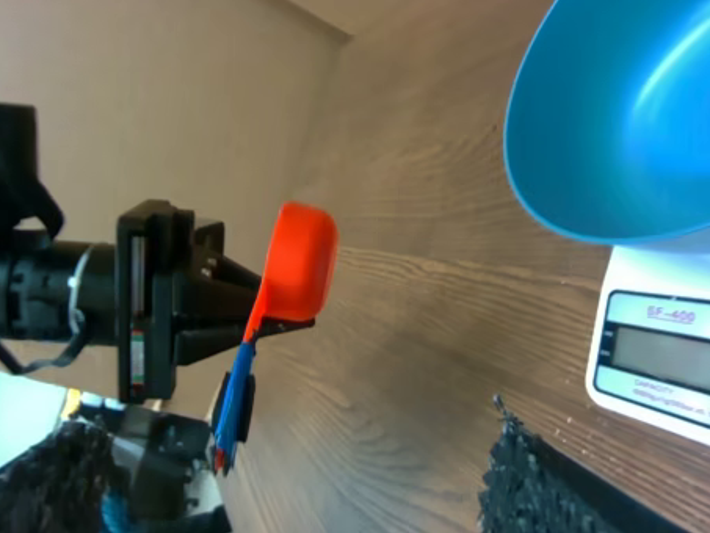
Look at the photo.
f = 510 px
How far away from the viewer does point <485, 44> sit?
521 mm
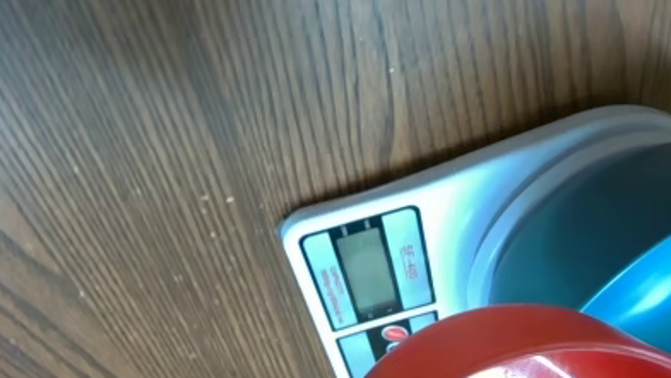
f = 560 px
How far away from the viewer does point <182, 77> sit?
212 mm
